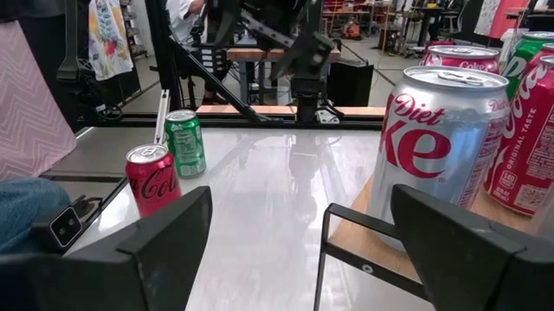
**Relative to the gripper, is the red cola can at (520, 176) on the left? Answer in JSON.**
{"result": false}

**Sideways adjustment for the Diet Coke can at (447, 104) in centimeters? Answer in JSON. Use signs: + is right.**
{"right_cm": 7.9}

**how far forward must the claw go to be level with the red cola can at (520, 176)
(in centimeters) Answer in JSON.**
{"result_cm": 11.3}

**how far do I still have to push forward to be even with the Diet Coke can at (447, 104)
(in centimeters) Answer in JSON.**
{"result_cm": 5.2}

